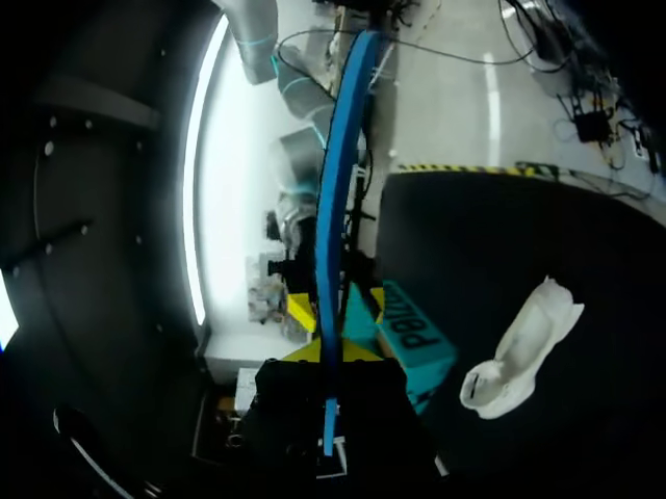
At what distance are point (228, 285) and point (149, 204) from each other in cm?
180.5

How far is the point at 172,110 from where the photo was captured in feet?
6.255

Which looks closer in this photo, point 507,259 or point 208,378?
point 507,259

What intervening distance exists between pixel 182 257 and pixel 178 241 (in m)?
0.220

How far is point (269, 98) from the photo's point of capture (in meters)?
2.394

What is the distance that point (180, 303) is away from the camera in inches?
109.88

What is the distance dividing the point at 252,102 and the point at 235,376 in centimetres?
431.4

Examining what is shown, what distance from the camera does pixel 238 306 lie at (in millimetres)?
3374

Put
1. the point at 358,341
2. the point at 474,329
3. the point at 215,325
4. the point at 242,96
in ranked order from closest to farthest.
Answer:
the point at 474,329
the point at 358,341
the point at 242,96
the point at 215,325

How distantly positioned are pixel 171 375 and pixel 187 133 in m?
3.320

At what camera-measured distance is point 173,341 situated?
2731 millimetres

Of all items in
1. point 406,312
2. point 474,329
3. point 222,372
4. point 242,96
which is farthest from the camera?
point 222,372

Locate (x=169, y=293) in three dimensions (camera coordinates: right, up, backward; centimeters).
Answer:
(-256.5, -60.8, -271.1)

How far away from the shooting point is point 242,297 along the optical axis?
3.336 metres

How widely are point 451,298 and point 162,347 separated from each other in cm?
368.6

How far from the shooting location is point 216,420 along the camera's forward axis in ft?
7.365

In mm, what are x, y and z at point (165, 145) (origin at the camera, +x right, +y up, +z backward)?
(-2272, 1499, -2066)

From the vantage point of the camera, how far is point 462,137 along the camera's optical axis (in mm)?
1233

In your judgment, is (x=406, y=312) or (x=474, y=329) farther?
(x=406, y=312)

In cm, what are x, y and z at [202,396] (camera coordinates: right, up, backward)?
(-227.5, -247.4, -273.8)

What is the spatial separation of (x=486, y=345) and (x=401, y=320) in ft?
0.781

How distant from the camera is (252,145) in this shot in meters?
2.602

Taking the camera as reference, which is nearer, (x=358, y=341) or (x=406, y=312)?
(x=406, y=312)
